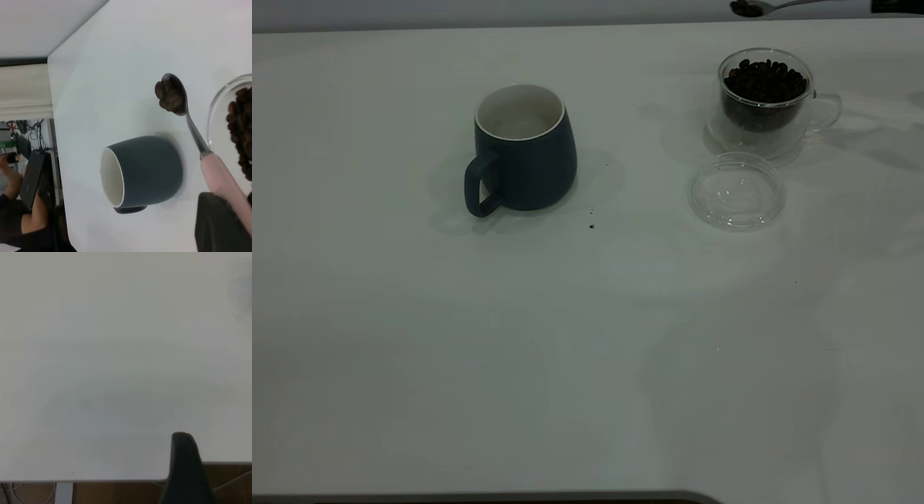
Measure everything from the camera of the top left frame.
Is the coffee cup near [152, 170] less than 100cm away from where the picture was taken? Yes
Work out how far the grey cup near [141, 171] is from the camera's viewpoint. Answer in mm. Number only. 389
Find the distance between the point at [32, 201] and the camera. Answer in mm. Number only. 1418
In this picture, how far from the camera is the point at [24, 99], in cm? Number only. 96.4
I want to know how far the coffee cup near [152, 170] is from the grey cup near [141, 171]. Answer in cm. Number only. 1.5
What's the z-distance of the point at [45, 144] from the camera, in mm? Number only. 1519
